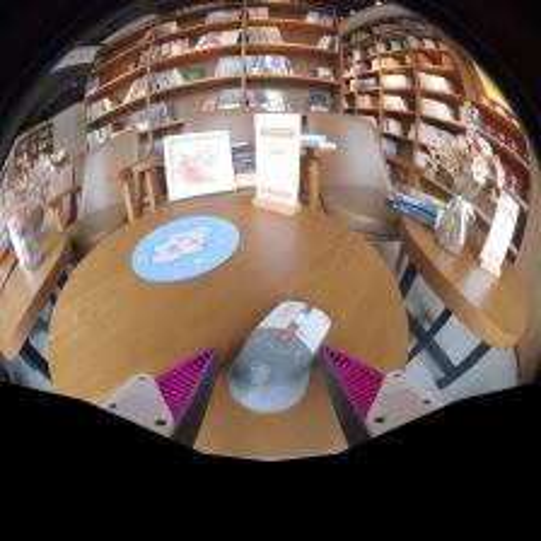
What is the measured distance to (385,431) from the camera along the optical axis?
53mm

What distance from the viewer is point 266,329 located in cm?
19.3

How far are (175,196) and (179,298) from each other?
65.0 cm

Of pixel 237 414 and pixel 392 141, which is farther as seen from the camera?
pixel 392 141

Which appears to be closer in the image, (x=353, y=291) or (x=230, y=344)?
(x=230, y=344)

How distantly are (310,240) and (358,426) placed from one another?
32.6 centimetres

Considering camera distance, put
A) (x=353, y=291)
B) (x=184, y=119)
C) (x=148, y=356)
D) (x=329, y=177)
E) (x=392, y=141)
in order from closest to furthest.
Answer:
(x=148, y=356), (x=353, y=291), (x=329, y=177), (x=184, y=119), (x=392, y=141)

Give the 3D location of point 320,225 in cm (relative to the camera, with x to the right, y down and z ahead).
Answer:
(9.8, -8.8, 40.8)

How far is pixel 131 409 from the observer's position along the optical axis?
61mm

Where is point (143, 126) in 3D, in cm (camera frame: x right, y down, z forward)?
(-118.8, -133.7, 133.9)

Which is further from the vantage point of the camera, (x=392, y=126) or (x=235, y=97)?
(x=392, y=126)

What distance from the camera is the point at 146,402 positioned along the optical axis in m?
0.070

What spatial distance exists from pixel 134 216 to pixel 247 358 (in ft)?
2.797

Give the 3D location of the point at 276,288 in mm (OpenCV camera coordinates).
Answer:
(8, 25, 276)

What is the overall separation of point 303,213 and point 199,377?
40.6cm

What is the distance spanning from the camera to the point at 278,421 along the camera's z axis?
0.150 metres

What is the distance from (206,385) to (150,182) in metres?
0.873

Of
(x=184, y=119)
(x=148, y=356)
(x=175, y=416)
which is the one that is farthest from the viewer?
(x=184, y=119)

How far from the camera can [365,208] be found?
727 millimetres

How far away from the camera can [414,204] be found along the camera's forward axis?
472 mm

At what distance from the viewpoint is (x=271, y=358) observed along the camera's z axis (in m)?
0.162

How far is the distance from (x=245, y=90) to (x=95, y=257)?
5.783 ft

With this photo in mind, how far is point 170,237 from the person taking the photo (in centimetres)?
37.0
